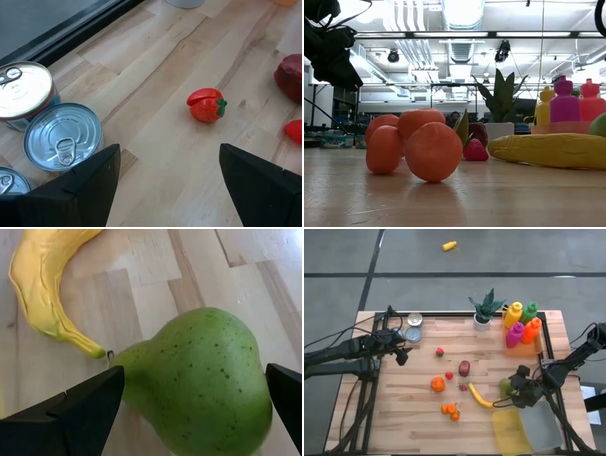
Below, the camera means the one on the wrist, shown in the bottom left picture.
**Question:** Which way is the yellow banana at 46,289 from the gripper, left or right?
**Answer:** left

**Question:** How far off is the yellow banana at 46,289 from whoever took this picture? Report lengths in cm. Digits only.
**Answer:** 13.6

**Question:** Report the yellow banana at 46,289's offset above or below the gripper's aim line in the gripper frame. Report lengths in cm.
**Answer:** 4.0 up

